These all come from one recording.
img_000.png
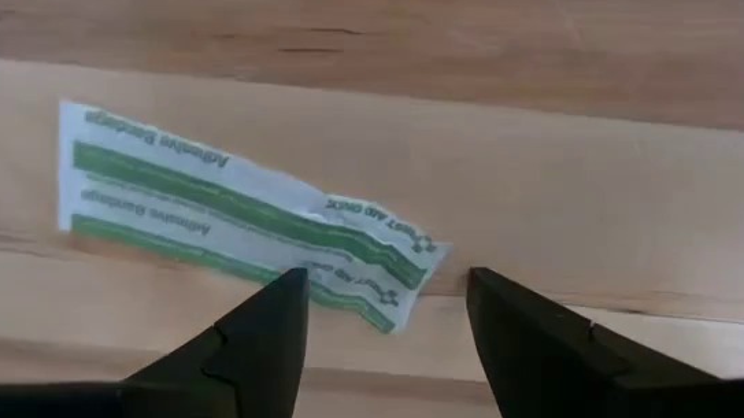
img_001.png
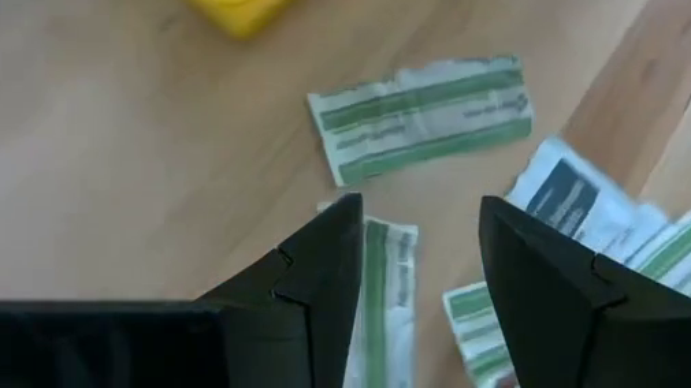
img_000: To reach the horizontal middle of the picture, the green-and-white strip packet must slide right.
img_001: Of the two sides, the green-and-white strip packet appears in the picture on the right.
